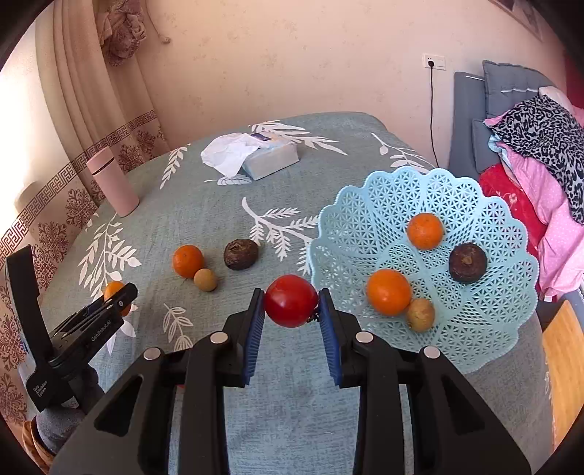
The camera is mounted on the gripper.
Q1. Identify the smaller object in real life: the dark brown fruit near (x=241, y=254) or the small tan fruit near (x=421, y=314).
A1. The small tan fruit.

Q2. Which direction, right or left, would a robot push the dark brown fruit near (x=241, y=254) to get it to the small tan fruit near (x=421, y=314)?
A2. Right.

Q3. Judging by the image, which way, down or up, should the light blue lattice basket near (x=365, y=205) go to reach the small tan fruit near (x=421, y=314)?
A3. Down.

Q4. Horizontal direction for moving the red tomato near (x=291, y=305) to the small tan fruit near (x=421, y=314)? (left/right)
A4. Right.

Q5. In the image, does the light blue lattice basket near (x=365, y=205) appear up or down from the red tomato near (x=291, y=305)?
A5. Up.

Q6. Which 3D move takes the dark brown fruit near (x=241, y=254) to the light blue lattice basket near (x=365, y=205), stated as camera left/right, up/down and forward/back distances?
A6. 0.134 m right; 0.053 m up; 0.006 m back.

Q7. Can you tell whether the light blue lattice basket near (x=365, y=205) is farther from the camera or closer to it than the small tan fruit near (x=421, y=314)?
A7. Farther.

